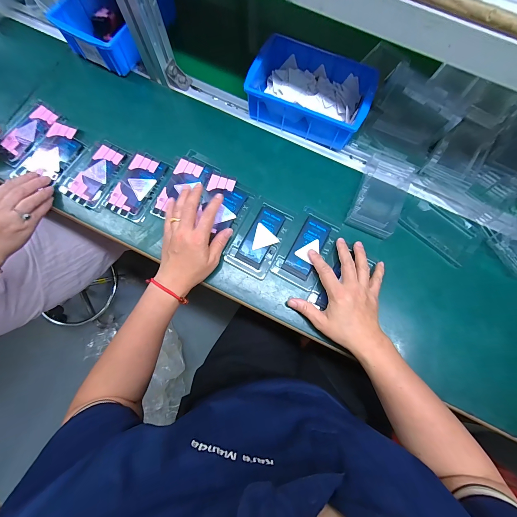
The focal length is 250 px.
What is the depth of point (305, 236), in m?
0.413
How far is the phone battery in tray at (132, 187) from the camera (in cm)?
43.5
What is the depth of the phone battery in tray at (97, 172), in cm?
43.6
